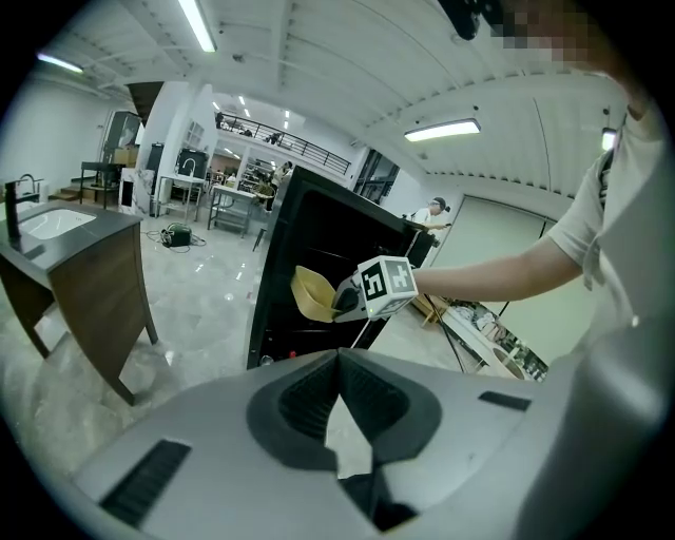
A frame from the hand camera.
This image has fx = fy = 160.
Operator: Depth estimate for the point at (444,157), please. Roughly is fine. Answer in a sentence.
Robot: The depth is 2.4 meters.
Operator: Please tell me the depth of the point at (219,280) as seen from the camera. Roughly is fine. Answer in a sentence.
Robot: That's 1.4 meters.
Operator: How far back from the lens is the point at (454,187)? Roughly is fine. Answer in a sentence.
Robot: The camera is 2.8 meters from the point at (454,187).
